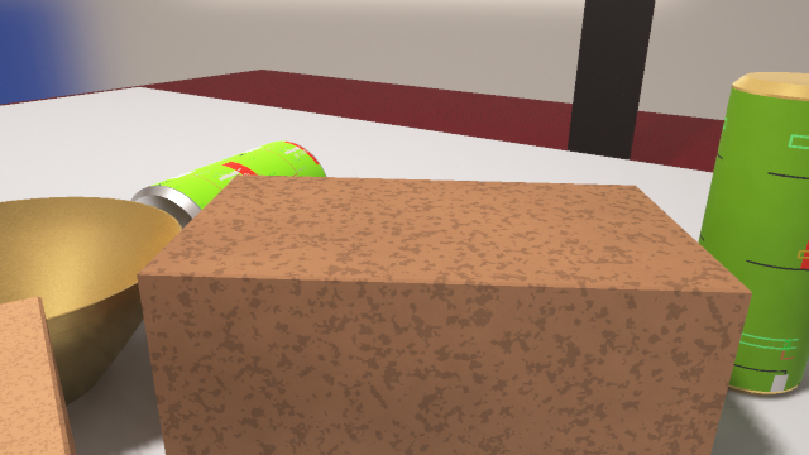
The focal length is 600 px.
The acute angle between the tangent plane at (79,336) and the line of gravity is 29 deg.
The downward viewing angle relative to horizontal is 22 deg.
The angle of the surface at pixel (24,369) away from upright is 90 deg.
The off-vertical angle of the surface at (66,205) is 21 deg.
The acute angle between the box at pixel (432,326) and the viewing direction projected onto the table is 89 deg.
